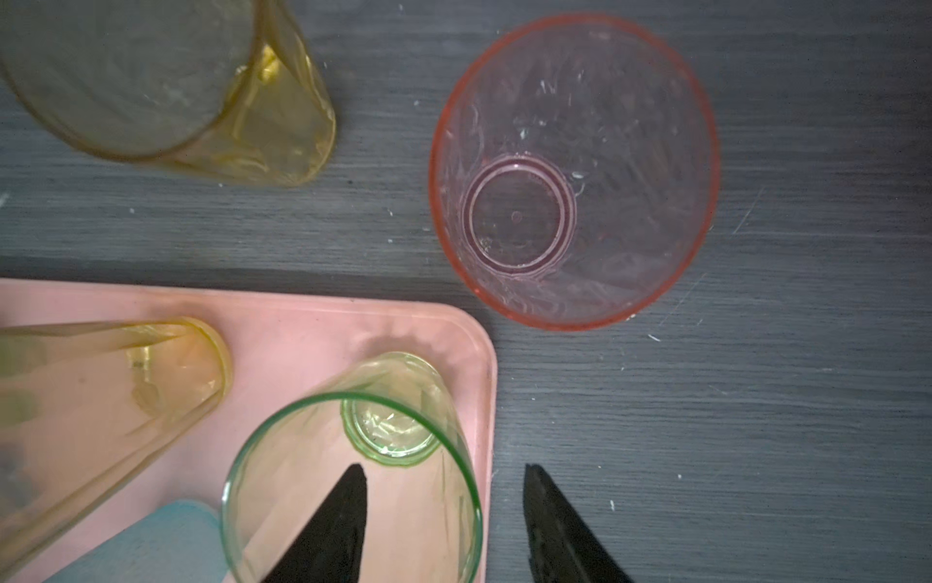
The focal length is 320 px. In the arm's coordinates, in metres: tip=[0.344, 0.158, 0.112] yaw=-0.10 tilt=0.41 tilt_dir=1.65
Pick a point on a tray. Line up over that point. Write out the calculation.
Tray: pixel (296, 338)
Spot straight below the gripper: (455, 374)
Offset right in the picture ≈ -0.093 m
Offset up in the picture ≈ 0.020 m
Picture right, in the arm's axes = (cos(yaw), sin(yaw)) = (cos(-0.10), sin(-0.10)) = (0.995, -0.100)
Picture up, in the arm's axes = (-sin(yaw), cos(yaw)) = (0.100, 0.995)
Move = offset right × picture right + offset up × picture up = -0.093 × (0.995, -0.100) + 0.020 × (0.100, 0.995) = (-0.091, 0.029) m
Target = tip + move = (0.344, 0.158) + (-0.091, 0.029) = (0.253, 0.187) m
Distance to move = √((-0.091)² + 0.029²) = 0.096 m
Lined up before moving (within 0.02 m)? 0.096 ≥ 0.02, so no
